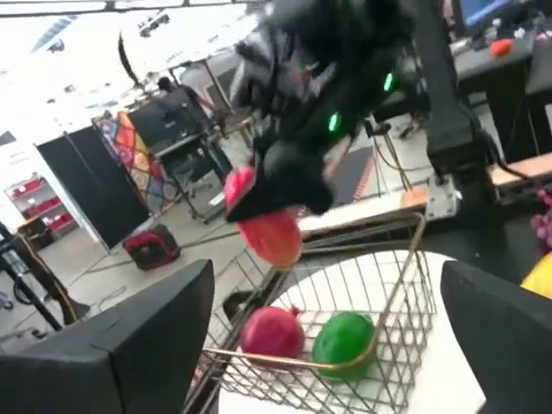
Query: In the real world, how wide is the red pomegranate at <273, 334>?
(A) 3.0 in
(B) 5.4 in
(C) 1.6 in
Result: (A)
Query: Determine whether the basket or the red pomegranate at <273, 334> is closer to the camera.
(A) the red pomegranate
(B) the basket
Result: (A)
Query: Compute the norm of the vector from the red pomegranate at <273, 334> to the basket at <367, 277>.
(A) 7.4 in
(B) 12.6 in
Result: (A)
